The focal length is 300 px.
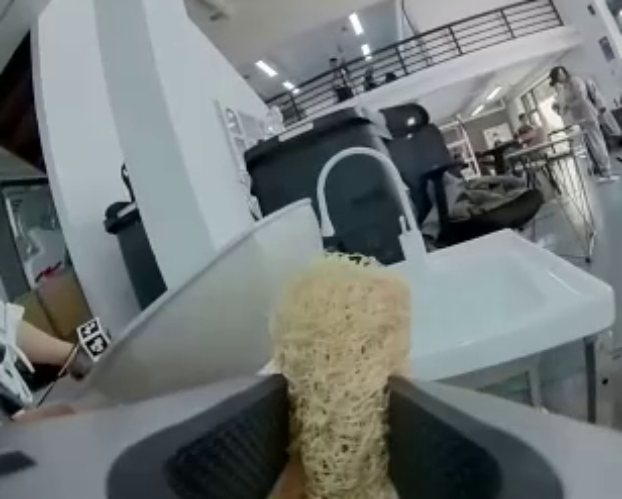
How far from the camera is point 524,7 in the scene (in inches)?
158.65

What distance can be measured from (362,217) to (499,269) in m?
0.570

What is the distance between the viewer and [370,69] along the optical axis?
5820 millimetres

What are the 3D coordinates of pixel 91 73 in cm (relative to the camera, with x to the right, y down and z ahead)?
(-140.3, -106.9, 154.0)

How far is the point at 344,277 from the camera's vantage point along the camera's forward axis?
97 millimetres

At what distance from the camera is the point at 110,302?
1.401 metres

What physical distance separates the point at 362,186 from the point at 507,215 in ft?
2.416

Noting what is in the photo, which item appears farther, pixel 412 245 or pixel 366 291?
pixel 412 245

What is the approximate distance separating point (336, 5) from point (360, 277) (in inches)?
270.68

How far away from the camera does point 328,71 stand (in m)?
5.972

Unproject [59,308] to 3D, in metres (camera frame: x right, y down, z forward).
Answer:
(-1.181, 0.287, 1.228)

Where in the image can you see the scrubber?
(338, 376)

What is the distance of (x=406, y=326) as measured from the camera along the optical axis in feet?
0.313

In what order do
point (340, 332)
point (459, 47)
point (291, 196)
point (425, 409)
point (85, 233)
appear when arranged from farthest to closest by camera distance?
point (459, 47), point (85, 233), point (291, 196), point (340, 332), point (425, 409)

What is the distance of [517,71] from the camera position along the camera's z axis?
454.7 cm

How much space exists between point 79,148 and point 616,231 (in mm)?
3419

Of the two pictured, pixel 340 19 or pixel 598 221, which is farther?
pixel 340 19

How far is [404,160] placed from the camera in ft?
5.100
